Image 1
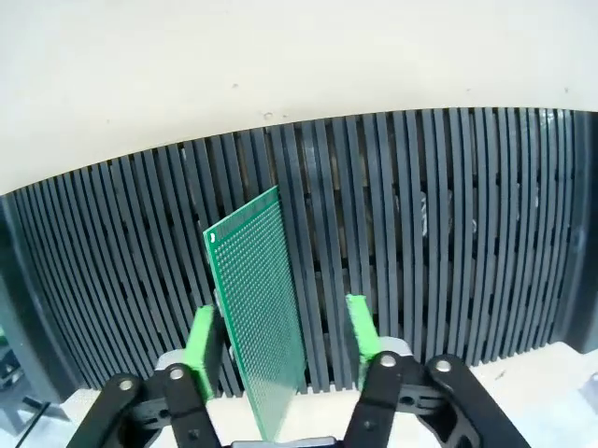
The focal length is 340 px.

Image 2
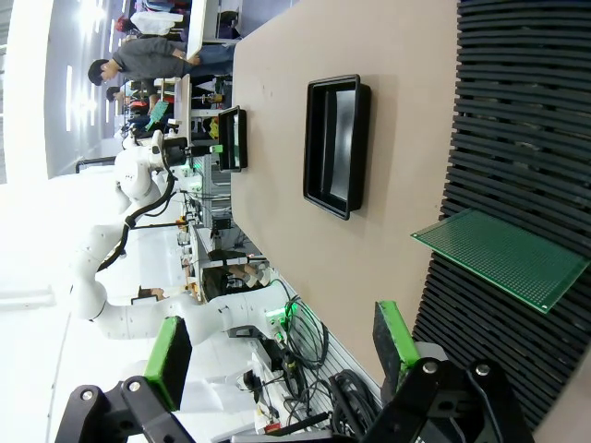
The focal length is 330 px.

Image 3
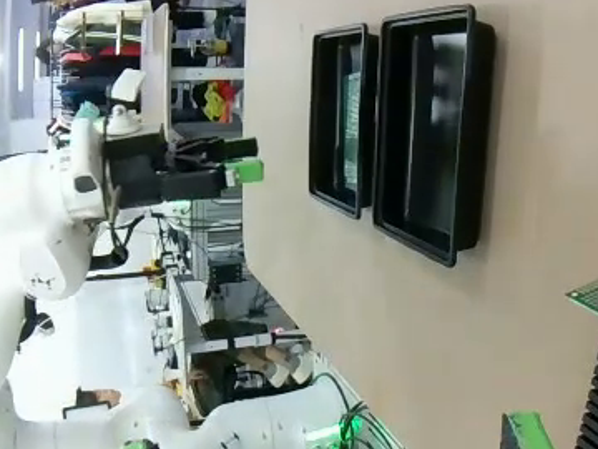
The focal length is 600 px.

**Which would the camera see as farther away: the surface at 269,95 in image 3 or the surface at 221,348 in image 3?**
surface at 221,348 in image 3

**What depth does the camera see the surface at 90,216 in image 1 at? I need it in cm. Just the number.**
18.8

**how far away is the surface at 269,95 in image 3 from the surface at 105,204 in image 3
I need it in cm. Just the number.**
39.9

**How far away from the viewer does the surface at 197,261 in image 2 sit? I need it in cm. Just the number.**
260.1

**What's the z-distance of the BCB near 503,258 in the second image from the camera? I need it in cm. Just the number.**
19.5

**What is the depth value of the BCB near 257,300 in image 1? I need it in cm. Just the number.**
14.9

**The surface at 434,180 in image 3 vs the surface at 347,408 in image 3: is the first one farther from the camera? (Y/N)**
N

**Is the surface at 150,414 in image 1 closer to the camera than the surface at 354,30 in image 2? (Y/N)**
Y

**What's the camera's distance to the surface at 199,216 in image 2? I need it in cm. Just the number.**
280.6

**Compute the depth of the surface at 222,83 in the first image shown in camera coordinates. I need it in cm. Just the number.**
18.1

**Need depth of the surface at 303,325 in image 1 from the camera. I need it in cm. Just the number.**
20.5

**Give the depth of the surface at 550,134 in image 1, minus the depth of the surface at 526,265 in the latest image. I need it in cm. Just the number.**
-23.0

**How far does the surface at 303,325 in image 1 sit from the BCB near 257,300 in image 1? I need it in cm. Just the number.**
6.7

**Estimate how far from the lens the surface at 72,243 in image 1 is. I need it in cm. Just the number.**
19.4

